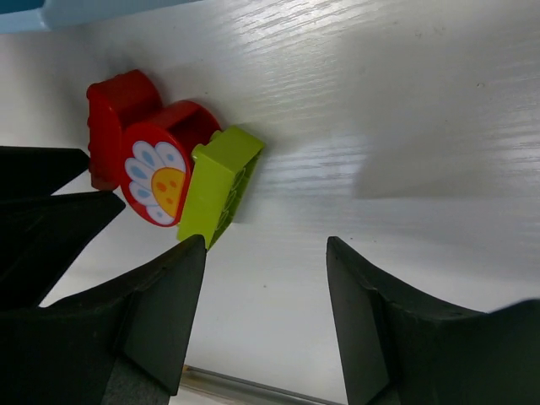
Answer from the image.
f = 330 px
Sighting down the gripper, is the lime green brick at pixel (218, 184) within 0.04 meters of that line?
Yes.
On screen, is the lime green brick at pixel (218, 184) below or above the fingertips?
In the picture, the lime green brick at pixel (218, 184) is above the fingertips.
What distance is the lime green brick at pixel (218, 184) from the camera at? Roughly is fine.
0.15 meters or so.
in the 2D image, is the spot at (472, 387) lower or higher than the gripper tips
In the 2D image, the spot at (472, 387) appears lower than the gripper tips.
